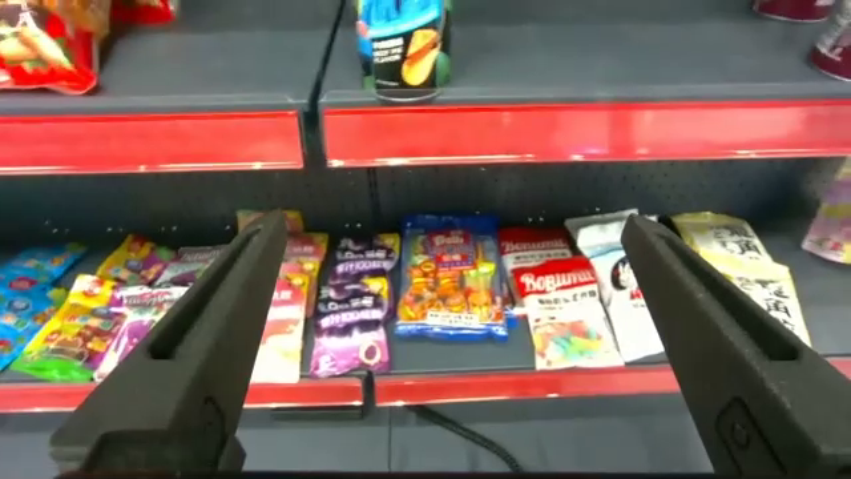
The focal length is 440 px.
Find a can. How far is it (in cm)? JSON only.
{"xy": [403, 28], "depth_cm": 27.5}
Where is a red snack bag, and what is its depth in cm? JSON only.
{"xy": [55, 31], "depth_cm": 31.9}
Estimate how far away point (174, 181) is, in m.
0.73
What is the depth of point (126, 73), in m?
0.35
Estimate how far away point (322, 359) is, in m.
0.61
